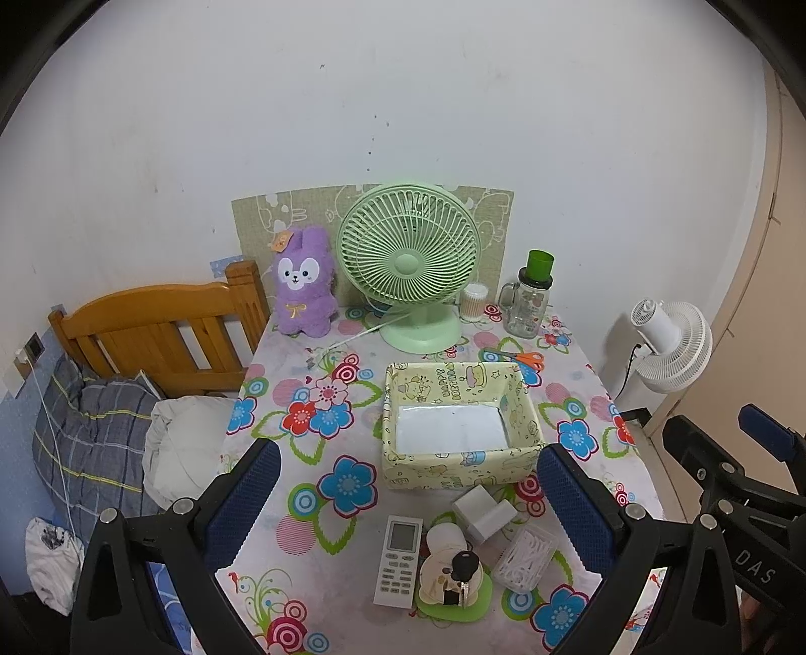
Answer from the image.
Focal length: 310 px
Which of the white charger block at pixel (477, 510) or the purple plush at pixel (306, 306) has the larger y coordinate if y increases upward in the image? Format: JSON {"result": "the purple plush"}
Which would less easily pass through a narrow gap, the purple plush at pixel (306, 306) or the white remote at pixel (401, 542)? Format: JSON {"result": "the purple plush"}
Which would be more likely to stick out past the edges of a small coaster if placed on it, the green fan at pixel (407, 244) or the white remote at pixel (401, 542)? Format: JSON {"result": "the green fan"}
